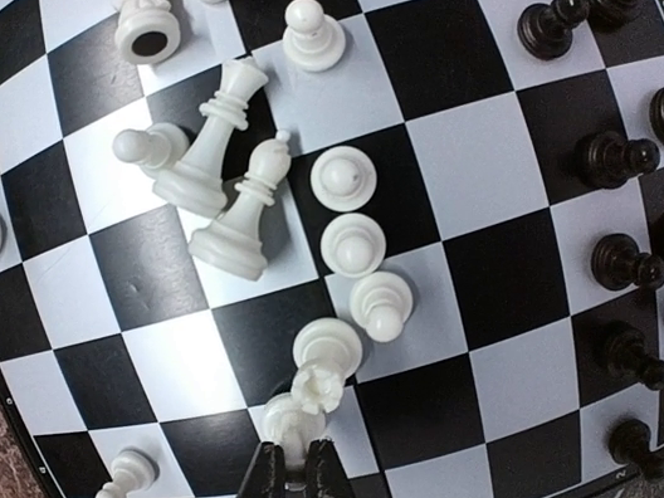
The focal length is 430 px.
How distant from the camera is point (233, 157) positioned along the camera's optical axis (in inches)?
4.30

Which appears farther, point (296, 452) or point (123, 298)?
point (123, 298)

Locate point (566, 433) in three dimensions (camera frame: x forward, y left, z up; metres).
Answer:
(0.114, -0.074, -0.057)

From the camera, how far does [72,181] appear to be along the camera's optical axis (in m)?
0.113

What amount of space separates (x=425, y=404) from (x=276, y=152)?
0.259ft

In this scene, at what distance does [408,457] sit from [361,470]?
15mm

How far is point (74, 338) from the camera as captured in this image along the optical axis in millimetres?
120

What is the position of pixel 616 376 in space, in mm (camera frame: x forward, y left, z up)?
(106, -85, -38)

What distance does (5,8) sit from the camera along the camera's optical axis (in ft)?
0.352

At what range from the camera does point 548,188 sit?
4.13 inches

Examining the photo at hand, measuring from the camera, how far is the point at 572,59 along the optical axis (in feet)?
0.326

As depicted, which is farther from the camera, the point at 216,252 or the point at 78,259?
the point at 78,259

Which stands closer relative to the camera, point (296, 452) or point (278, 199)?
point (296, 452)

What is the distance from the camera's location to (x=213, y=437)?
0.121m

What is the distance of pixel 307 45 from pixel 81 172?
7.6 cm

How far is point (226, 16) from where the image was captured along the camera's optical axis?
4.11 inches

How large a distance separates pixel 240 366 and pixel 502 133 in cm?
9.5

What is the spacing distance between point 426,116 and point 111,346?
0.372ft

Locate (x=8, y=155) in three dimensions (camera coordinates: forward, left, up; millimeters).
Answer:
(114, 108, 32)

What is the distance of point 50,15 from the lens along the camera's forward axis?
0.351ft

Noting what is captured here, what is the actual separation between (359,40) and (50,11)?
0.338 feet
